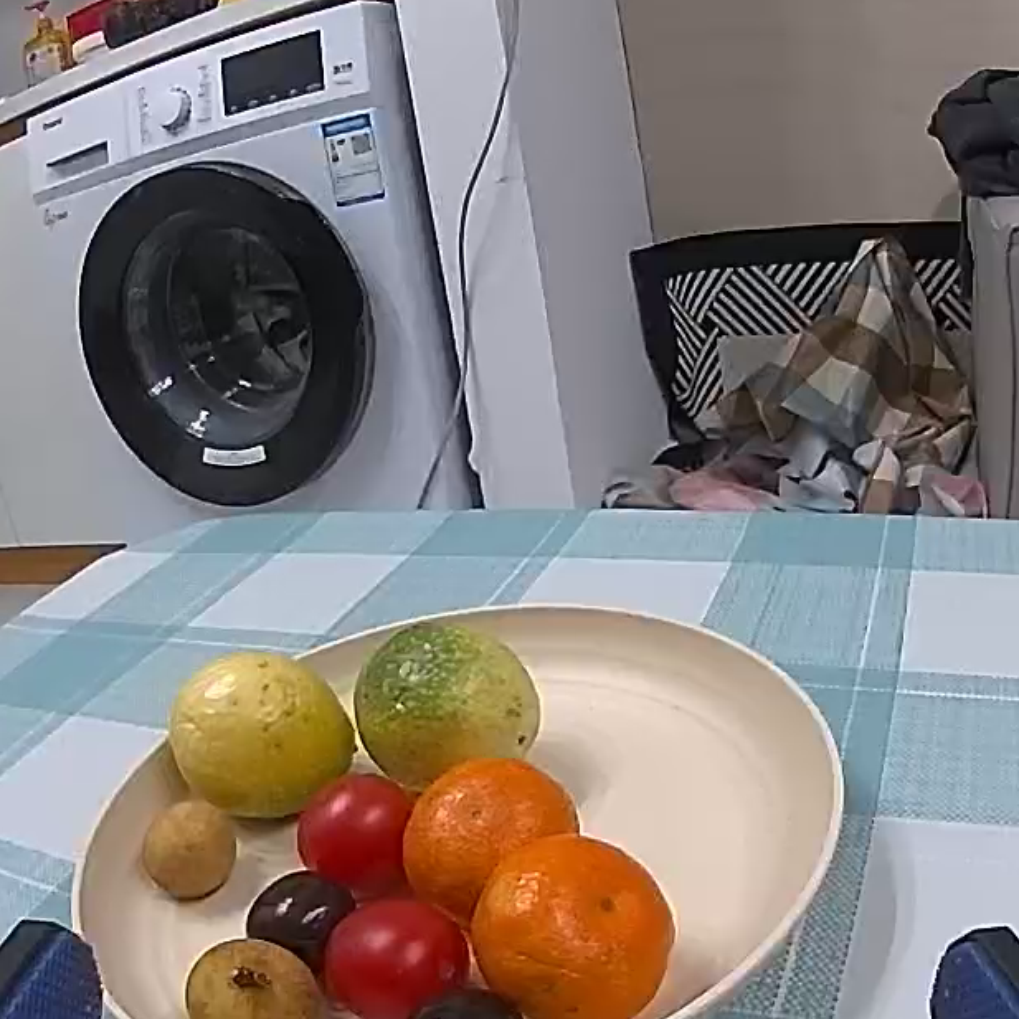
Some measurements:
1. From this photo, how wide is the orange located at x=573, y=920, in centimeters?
4.1 centimeters
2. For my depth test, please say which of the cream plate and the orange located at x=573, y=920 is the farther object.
The cream plate
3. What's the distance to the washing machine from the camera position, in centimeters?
158.6 centimeters
